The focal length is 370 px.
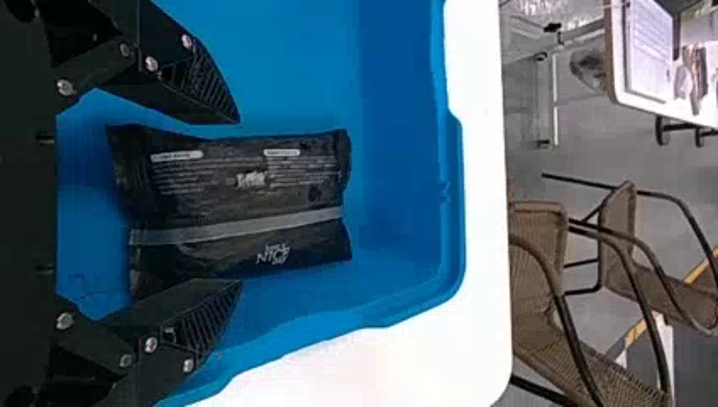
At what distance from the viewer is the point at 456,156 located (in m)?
0.24

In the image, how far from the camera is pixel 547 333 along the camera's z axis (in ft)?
3.67

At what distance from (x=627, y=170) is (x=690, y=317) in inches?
76.14

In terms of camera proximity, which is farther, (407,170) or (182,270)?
(407,170)

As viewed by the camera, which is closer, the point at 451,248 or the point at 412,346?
the point at 451,248

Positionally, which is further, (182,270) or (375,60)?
(375,60)

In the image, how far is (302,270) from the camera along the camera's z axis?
0.771ft

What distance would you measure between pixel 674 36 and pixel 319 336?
1368mm

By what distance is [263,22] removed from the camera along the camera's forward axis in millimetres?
232

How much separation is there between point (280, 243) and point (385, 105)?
0.13 m

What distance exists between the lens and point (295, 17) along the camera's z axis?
0.25 meters

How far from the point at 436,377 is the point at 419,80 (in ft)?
0.88

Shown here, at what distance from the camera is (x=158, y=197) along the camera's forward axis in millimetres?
175

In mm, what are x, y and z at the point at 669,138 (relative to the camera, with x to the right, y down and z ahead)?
(3025, -633, 3603)

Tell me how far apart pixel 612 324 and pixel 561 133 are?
160.4 centimetres

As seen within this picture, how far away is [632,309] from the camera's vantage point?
2986mm

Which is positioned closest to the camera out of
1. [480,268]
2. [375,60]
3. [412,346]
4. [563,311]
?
[375,60]

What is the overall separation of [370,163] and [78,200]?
0.18 metres

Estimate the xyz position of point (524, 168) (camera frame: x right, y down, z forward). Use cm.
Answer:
(83.3, -17.4, 190.7)

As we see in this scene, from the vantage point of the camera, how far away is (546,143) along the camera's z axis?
6.559 ft

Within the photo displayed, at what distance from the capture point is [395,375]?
12.39 inches

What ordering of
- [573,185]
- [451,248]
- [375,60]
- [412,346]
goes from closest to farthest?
1. [451,248]
2. [375,60]
3. [412,346]
4. [573,185]

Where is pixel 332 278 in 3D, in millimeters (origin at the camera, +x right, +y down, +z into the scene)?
(-19, 47, 226)
